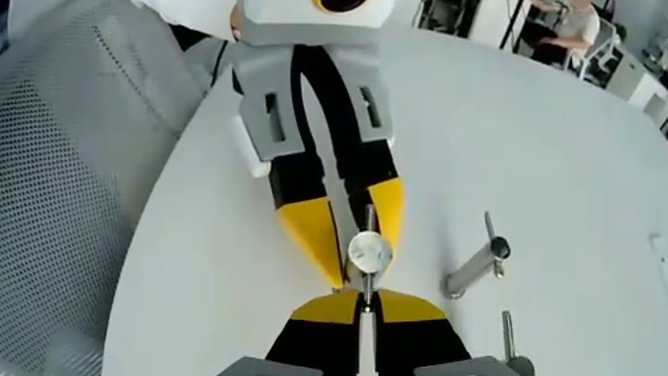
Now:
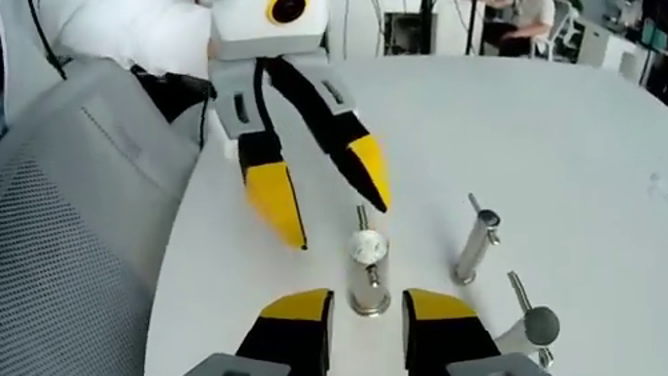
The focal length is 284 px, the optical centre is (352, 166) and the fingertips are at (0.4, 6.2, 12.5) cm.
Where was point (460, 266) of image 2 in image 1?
[453, 278]
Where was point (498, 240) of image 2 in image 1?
[501, 273]
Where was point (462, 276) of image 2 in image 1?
[451, 289]
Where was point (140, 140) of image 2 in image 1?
[150, 65]
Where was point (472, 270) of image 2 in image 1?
[464, 287]
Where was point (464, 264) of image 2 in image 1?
[458, 279]
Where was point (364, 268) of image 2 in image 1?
[361, 273]
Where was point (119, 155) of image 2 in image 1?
[124, 78]
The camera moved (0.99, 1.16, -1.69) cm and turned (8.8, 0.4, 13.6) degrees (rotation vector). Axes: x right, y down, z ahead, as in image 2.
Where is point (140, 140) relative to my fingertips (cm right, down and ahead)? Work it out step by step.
Same point in image 1: (150, 65)
Lens distortion: too large to triangulate
Depth by eye: about 23.4 cm
Right of the camera: about -22.0 cm
Down from the camera: about -2.7 cm
Offset = (right, down, depth) - fingertips = (-22.0, -2.7, 23.4) - (0.4, 6.2, 12.5) = (-22.4, -8.9, 10.9) cm
Between the fingers? no
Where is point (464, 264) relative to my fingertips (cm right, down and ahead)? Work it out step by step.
Same point in image 1: (458, 279)
Lens distortion: significant, but it mostly cancels in the depth
Corrected for the turn = (458, 279) rotated by (-8.8, -0.4, -13.6) degrees = (494, 301)
Parallax in y = 301 - 264 = 37 px
Pixels from centre = 301 - 166 = 135 px
Depth = (focal length * move down - pixels from centre * move ahead) / parallax = (284 * 1.16 - 135 * (-1.69)) / 37 = (329.44 - (-228.15)) / 37 = 557.59 / 37 = 15.1 cm
Right of the camera: about 6.6 cm
Down from the camera: about 5.8 cm
Offset = (right, down, depth) - fingertips = (6.6, 5.8, 15.1) - (0.4, 6.2, 12.5) = (6.2, -0.4, 2.6) cm
Between the fingers? no
